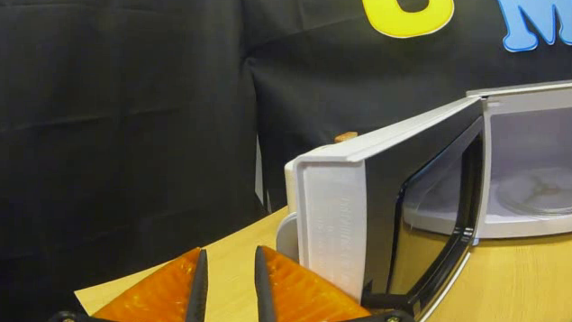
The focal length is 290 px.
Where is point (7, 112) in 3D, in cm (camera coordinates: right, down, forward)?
(-65.6, -11.7, 46.1)

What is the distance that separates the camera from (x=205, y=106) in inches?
35.93

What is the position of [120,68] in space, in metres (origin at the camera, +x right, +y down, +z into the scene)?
(-0.452, -0.292, 0.684)

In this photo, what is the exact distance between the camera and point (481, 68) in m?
0.635

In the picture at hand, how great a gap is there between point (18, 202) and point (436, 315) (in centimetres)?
86.5

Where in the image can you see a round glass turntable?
(549, 191)

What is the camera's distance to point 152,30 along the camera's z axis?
0.743m

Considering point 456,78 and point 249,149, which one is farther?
point 249,149

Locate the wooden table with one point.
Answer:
(513, 313)

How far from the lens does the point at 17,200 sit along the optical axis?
0.496 metres

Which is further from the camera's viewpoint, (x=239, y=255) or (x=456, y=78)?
(x=456, y=78)

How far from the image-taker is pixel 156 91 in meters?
0.778

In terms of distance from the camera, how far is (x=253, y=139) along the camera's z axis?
1076 mm

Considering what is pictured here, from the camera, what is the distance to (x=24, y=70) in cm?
47.8

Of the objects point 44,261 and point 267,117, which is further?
point 267,117

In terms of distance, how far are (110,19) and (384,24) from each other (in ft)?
2.658

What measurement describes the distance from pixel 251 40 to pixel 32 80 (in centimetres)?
79.4

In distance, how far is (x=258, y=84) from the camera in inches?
42.46

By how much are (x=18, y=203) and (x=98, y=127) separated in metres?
0.325
